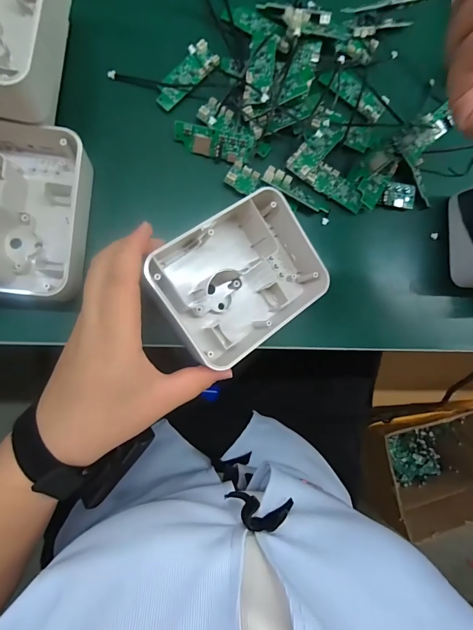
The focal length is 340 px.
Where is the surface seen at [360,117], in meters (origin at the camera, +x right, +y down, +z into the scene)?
(0.122, -0.194, 0.331)

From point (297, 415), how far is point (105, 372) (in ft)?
1.28

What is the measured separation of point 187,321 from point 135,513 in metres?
0.14

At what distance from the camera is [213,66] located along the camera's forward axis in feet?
1.00

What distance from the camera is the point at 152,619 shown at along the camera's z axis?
0.17 metres

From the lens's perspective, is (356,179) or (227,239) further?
(356,179)

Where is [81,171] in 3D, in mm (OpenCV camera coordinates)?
(-117, -109, 255)

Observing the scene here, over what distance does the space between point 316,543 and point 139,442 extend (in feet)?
0.48

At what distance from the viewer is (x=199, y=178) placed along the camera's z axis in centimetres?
31.0

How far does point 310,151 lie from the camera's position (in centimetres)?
31.3

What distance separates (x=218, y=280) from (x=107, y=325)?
0.10 meters

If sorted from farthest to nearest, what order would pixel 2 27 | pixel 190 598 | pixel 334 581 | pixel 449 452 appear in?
1. pixel 449 452
2. pixel 2 27
3. pixel 334 581
4. pixel 190 598

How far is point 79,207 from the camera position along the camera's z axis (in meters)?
0.26

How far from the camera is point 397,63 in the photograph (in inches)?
13.43

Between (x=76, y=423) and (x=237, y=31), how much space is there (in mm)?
363

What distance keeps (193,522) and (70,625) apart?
0.271 ft

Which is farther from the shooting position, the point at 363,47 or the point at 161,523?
the point at 363,47

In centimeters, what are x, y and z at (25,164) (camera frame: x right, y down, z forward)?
(-17.3, -12.4, 27.6)

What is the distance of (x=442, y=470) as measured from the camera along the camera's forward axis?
945mm

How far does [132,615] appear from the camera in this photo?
174mm

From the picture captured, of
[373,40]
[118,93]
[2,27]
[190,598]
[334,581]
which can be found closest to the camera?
[190,598]

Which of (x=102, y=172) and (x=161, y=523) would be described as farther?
(x=102, y=172)

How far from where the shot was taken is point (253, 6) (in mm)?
316
